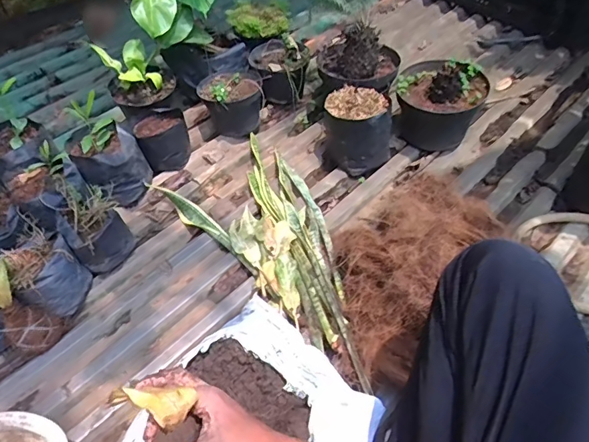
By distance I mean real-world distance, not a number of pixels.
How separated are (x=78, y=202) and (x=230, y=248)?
0.32 m

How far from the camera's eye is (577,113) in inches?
49.21

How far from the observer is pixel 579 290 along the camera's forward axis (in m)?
0.85

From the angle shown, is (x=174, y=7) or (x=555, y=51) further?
(x=555, y=51)

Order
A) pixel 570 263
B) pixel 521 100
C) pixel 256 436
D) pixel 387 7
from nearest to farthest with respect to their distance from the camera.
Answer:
1. pixel 256 436
2. pixel 570 263
3. pixel 521 100
4. pixel 387 7

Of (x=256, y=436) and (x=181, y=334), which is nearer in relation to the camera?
(x=256, y=436)

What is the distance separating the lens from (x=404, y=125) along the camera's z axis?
1099mm

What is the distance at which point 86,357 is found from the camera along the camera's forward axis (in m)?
0.82

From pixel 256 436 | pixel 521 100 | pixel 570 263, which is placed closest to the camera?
pixel 256 436

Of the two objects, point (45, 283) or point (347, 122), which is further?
point (347, 122)

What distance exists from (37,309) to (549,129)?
1273 millimetres

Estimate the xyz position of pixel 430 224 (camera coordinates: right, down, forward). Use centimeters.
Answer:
(21.6, 0.5, 72.0)

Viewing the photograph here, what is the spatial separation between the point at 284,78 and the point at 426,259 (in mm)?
730

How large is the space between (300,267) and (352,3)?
0.65m

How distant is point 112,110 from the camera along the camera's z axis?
4.196 feet

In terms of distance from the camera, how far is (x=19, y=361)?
0.83 meters

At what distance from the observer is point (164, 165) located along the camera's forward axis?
1100 millimetres

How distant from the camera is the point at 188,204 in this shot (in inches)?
39.82

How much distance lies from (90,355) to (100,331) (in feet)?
0.15

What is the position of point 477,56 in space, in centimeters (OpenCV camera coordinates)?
(56.8, -51.1, 140.8)

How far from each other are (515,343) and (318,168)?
740mm

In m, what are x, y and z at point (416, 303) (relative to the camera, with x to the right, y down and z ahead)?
(0.189, 0.128, 0.701)

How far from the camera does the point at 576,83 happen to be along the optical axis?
1345mm
